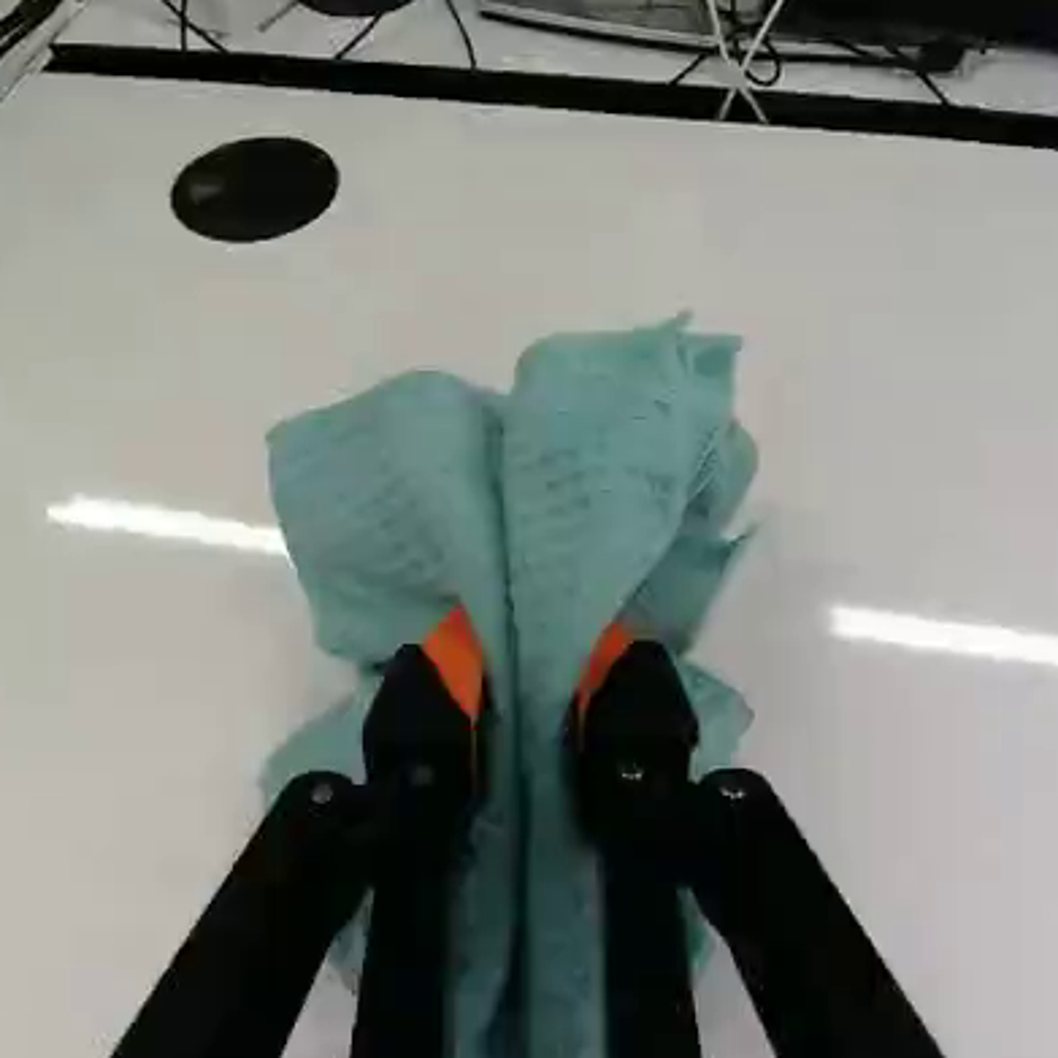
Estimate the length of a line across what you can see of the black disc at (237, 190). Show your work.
Actual size ≈ 8.7 cm
Opposite edges: (174, 190), (336, 190)
Size in the image = 336 - 174 = 162 px
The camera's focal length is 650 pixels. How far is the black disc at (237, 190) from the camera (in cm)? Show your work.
Distance = focal length × actual size / size in the image = 650 × 8.7 / 162 = 34.9 cm
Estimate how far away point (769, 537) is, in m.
0.249
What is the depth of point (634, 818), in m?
0.115
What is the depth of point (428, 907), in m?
0.102
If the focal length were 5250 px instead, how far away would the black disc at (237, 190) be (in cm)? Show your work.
Distance = focal length × actual size / size in the image = 5250 × 8.7 / 162 = 281.9 cm
